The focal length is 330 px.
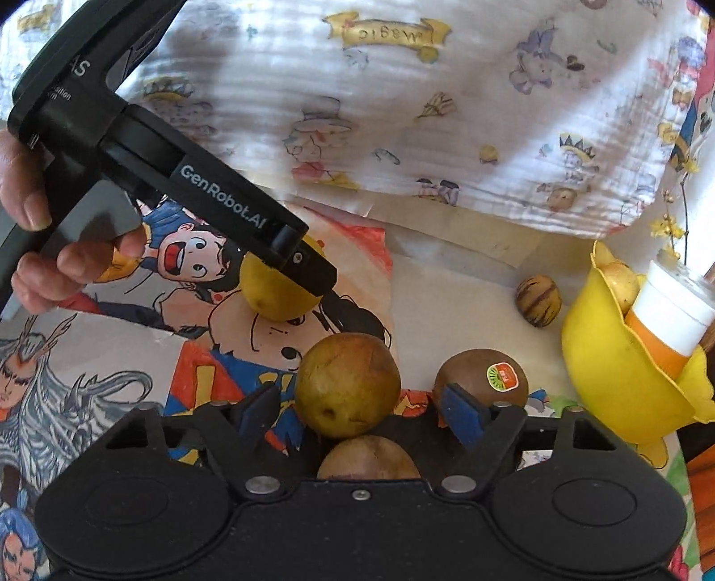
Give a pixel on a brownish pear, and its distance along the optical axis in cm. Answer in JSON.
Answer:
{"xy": [347, 385], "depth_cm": 14.4}

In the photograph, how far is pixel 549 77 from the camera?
178 millimetres

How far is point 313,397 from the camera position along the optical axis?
147 mm

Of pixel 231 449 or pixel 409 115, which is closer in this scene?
pixel 231 449

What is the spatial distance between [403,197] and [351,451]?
7.99 inches

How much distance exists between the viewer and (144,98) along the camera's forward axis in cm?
15.1

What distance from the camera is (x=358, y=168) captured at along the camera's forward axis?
0.760 feet

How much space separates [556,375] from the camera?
0.269m

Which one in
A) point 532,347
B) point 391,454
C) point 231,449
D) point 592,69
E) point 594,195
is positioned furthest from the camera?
point 532,347

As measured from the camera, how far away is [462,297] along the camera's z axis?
0.993 feet

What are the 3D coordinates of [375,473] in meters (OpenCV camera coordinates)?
(0.006, 0.068, 0.127)

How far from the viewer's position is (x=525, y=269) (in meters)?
0.330

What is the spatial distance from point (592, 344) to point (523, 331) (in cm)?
7.7

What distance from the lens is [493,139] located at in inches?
8.59

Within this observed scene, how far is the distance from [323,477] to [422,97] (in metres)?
0.221

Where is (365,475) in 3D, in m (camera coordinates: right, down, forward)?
(0.002, 0.069, 0.126)

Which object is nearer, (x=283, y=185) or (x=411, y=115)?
(x=411, y=115)

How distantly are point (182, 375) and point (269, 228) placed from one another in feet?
0.318
